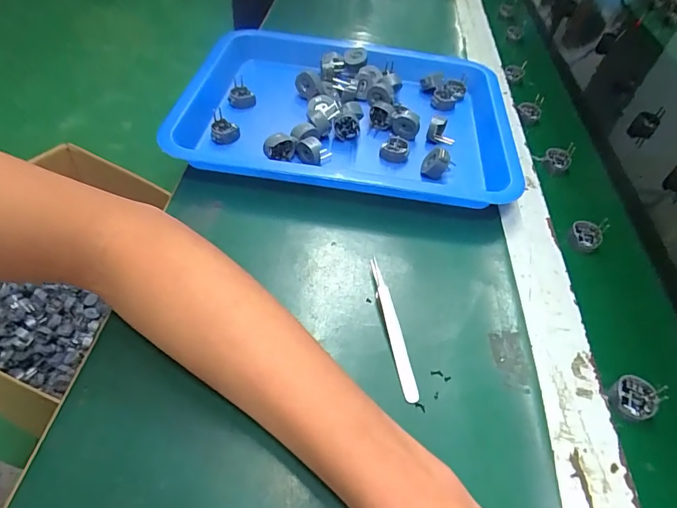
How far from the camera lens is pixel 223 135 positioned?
425 millimetres

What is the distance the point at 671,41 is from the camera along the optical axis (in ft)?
2.892

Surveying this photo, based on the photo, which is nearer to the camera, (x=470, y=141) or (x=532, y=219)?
(x=532, y=219)

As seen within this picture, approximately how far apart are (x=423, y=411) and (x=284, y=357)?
4.01 inches

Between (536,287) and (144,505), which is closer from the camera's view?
(144,505)

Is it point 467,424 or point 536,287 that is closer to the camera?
point 467,424

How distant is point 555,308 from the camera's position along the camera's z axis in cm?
33.2

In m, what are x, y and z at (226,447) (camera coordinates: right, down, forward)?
(-0.066, 0.113, 0.250)

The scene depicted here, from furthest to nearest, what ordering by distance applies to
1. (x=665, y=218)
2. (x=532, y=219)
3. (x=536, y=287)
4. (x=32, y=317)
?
(x=665, y=218) → (x=32, y=317) → (x=532, y=219) → (x=536, y=287)

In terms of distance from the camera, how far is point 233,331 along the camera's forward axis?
23.0 centimetres

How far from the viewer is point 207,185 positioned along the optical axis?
0.391m

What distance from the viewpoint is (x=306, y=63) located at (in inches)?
21.21

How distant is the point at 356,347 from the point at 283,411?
0.092 meters

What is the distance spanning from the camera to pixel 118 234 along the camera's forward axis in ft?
0.813

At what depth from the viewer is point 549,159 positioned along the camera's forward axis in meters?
0.468

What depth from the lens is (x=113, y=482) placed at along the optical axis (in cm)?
23.3

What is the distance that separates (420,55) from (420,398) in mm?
420

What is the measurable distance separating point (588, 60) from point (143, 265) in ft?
4.993

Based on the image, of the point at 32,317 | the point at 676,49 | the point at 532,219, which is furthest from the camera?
the point at 676,49

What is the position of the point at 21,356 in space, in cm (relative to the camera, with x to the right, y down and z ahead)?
(-57.3, 18.5, 77.4)

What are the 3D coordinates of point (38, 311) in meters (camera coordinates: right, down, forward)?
(-0.561, 0.106, 0.800)

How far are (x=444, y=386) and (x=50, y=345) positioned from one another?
2.567ft

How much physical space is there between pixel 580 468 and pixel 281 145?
0.339 meters
